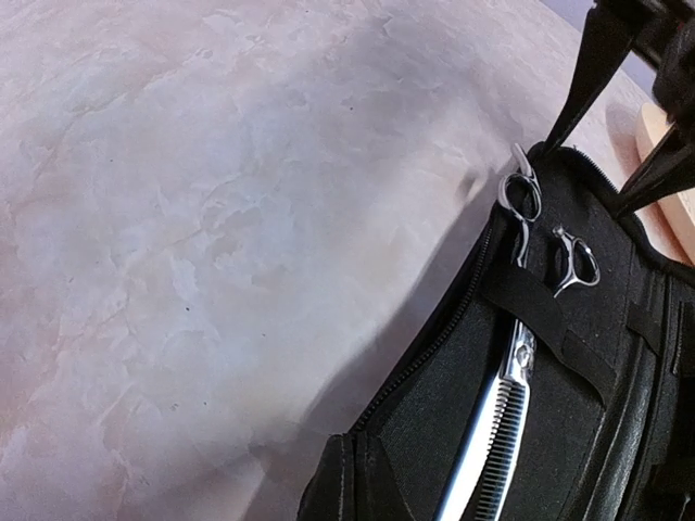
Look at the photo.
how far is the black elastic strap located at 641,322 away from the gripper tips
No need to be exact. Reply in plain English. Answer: Distance is 164 mm.
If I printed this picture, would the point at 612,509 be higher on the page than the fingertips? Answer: No.
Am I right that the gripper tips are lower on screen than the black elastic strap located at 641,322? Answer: Yes.
